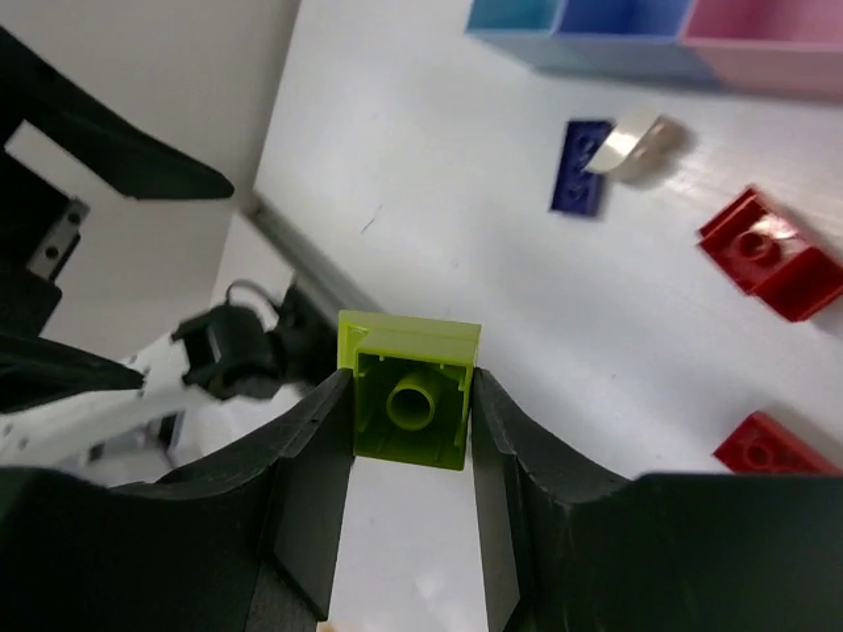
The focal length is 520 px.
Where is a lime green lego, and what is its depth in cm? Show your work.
Position in the image: (411, 365)
Opposite edges: (394, 459), (410, 318)
Size in pixels = sqrt((410 - 394)^2 + (459 - 318)^2) = 142 px
Physical size: about 4.1 cm
Depth = focal length * physical size / size in pixels = 520 * 4.1 / 142 = 15.0 cm
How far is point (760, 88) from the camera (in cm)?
27.7
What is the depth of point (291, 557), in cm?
7.9
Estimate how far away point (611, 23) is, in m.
0.318
